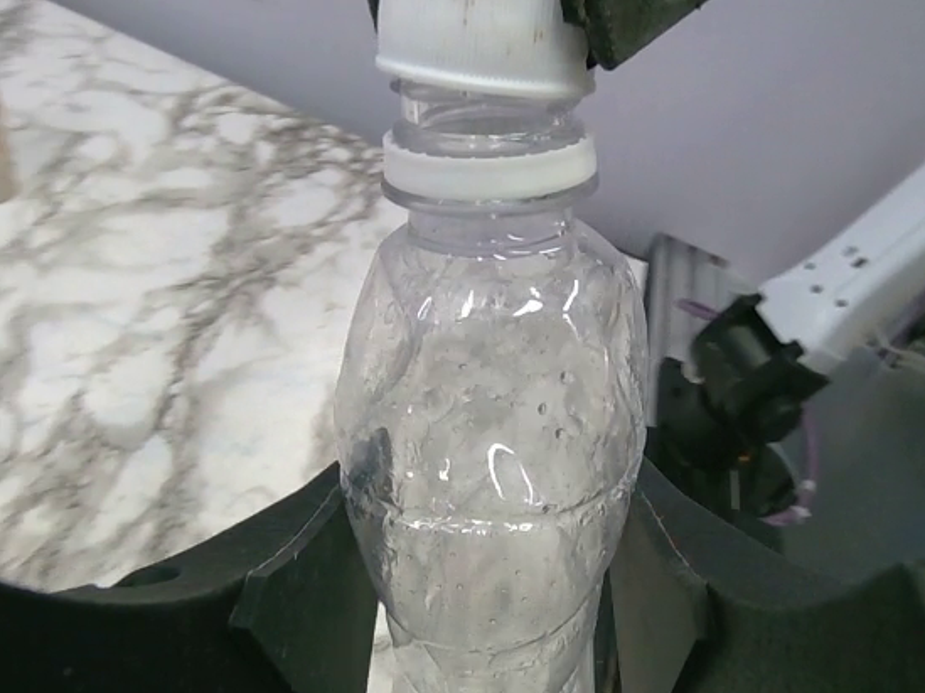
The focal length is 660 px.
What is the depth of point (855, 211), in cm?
70.8
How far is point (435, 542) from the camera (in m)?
0.096
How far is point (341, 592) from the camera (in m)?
0.102
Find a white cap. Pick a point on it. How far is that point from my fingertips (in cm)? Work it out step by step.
Where the fingertips would meet: pixel (497, 453), depth ≈ 14.9 cm
White cap: pixel (464, 22), depth ≈ 7.8 cm
Forward = object depth − fingertip depth = 7.8 − 14.9 = -7.1 cm
Right of the fingertips ≈ -0.1 cm
Down from the fingertips ≈ -6.0 cm
Straight-line distance = √(forward² + right² + down²) = √((-7.1)² + (-0.1)² + (-6.0)²) = 9.3 cm
